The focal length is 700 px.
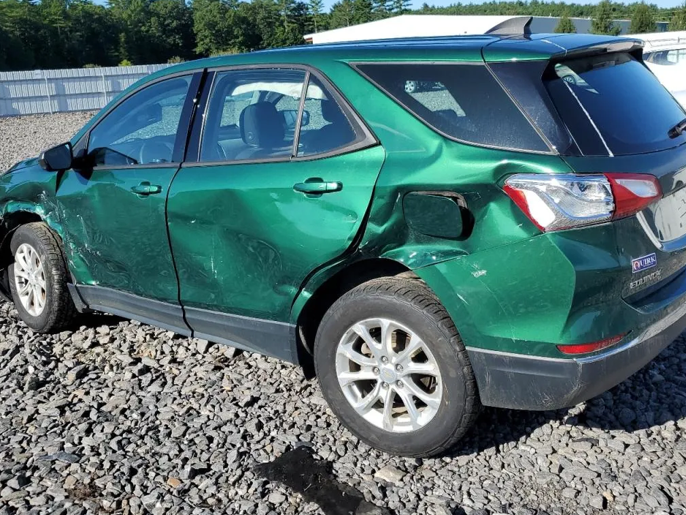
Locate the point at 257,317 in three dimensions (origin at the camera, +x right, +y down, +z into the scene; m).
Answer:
(-0.44, 0.31, 3.58)

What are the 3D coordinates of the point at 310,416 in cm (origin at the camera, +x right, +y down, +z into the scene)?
(-17, 84, 370)

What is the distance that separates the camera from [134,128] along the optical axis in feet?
14.1

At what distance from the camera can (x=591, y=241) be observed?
262cm

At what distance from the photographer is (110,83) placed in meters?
32.3

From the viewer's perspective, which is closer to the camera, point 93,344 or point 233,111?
point 233,111

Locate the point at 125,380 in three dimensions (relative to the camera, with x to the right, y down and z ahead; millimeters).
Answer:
(-1312, 742, 4236)

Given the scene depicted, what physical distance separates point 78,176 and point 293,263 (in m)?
1.89

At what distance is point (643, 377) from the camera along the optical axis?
150 inches

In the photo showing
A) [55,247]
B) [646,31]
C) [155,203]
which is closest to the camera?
[155,203]

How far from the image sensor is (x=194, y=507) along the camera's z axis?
2977 mm

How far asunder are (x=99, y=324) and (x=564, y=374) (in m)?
3.54

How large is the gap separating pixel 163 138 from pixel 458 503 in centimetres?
255

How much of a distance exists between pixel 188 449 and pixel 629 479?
204cm

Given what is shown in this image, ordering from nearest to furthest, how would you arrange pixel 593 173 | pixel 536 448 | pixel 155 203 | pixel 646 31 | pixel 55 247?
pixel 593 173
pixel 536 448
pixel 155 203
pixel 55 247
pixel 646 31

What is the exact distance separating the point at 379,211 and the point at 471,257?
46 centimetres

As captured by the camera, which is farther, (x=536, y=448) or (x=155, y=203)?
(x=155, y=203)

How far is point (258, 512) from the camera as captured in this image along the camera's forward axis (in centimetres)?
293

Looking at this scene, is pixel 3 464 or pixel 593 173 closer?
pixel 593 173

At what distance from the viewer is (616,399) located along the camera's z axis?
143 inches

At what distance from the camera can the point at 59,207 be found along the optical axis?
15.0ft

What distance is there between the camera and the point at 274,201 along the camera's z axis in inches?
131

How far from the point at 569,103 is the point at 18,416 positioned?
10.7 feet
